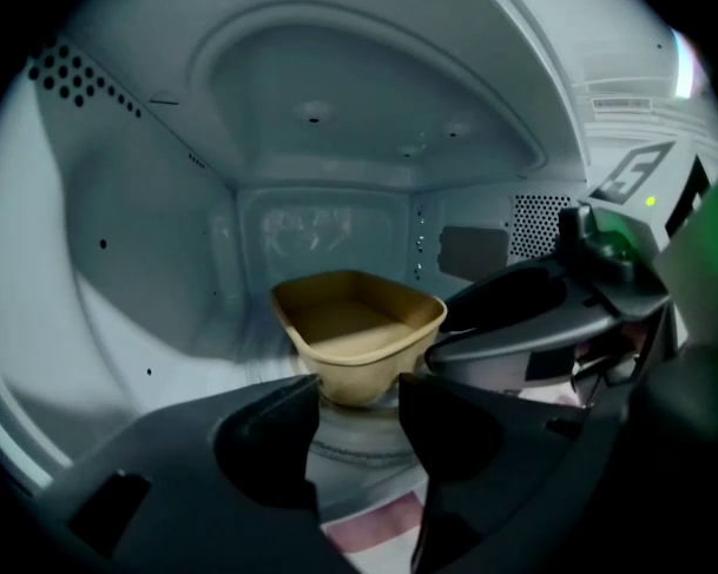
What's the distance from my viewpoint to point (375,160)? [centimetres] Answer in JSON.
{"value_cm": 19.2}

What's the distance from my viewpoint to point (414,218)? [centimetres] Answer in JSON.
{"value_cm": 31.0}

What's the distance from my viewpoint to point (355,388)? [centimetres] Answer in JSON.
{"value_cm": 10.6}

What's the distance from my viewpoint to point (288,290)? [centimetres] Answer in JSON.
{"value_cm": 21.1}

